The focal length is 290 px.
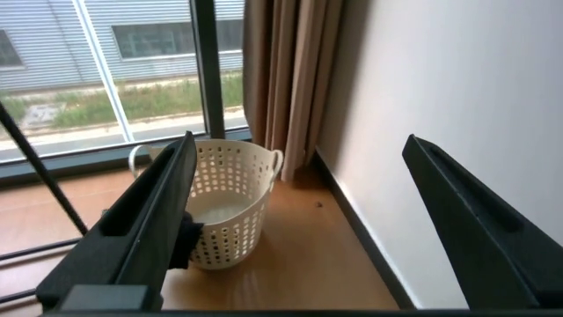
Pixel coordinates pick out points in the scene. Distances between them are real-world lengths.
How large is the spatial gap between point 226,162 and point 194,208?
0.231 meters

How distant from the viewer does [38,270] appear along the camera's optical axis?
1007mm

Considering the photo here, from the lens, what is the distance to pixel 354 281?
100.2cm

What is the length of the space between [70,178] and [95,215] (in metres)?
0.314

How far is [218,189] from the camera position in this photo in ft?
3.844

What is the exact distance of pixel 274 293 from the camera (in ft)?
3.189

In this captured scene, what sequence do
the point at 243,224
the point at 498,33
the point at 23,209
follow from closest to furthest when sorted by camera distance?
the point at 498,33 < the point at 243,224 < the point at 23,209

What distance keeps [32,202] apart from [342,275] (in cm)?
134.0

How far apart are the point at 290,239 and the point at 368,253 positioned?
0.303m

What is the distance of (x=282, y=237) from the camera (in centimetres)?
114.2

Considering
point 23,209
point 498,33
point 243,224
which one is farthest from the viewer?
point 23,209

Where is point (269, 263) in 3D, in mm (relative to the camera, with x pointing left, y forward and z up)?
(37, 1056, -392)

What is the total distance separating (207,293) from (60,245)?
60.7 centimetres

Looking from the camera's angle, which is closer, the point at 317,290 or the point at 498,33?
the point at 498,33

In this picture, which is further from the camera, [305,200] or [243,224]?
[305,200]

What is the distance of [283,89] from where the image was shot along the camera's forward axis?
117.4 centimetres

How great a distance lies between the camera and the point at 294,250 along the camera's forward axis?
43.15 inches

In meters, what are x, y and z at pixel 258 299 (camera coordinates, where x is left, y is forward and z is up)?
(0.072, 0.956, -0.478)

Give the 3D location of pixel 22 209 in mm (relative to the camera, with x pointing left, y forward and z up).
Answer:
(1102, 1204, -219)

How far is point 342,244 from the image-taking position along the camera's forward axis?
1.115 metres

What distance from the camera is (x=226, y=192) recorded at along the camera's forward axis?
1.177 metres

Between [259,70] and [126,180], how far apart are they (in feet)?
2.642

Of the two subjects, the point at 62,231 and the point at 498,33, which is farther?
the point at 62,231
